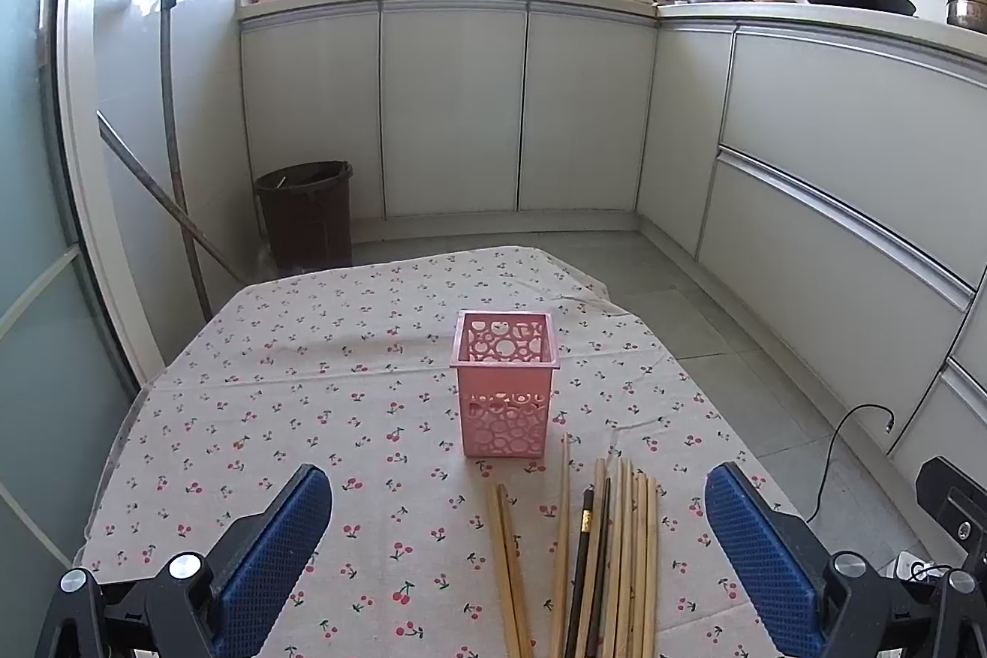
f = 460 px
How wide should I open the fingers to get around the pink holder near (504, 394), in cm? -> 6.9 cm
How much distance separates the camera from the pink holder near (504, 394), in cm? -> 34.2 cm
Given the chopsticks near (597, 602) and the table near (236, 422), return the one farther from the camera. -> The table
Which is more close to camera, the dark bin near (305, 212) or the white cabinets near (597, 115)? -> The dark bin
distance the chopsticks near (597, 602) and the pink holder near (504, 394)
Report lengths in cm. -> 16.6 cm
